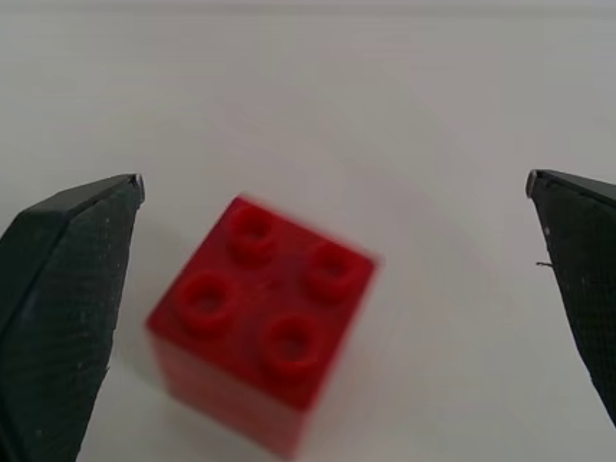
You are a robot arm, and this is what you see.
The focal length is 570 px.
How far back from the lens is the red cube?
10.4 cm
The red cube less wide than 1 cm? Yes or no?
no
